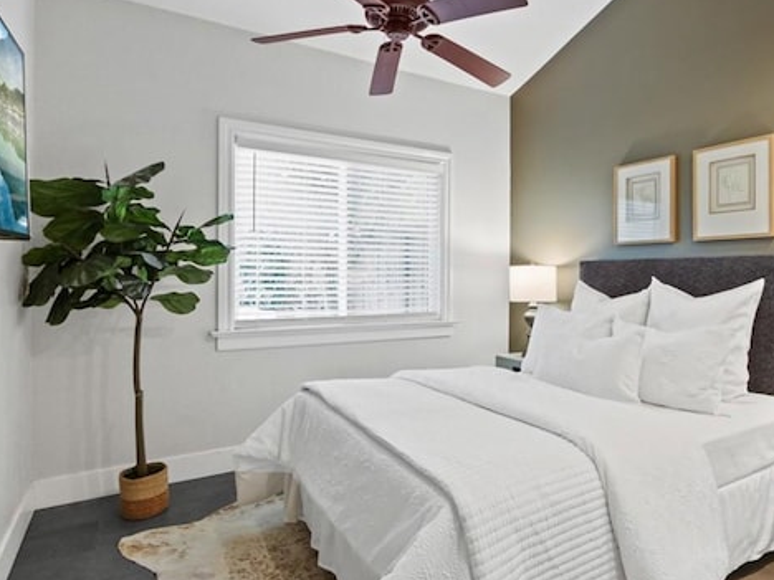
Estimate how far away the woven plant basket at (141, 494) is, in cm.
270.1
